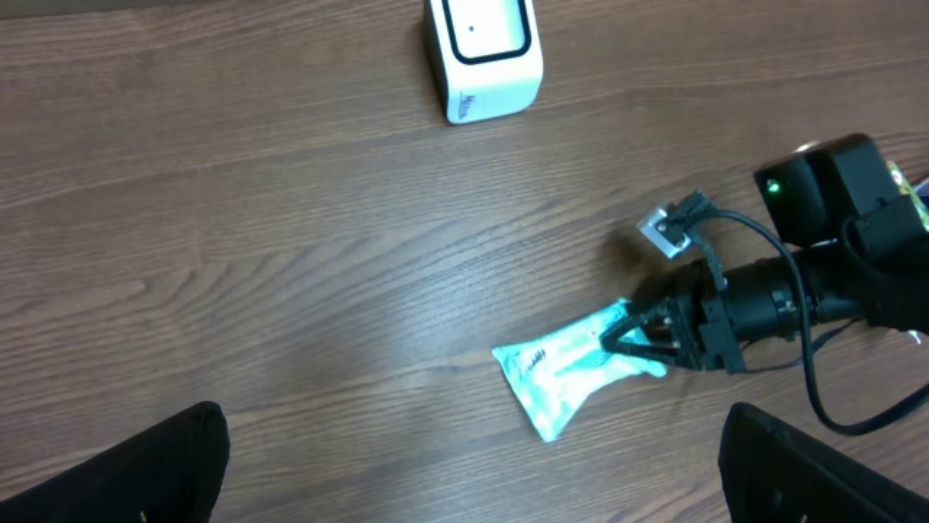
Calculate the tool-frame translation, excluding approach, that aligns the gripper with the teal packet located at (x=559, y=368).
3.2 in right, 7.7 in down
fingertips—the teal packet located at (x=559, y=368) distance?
~13.4 in
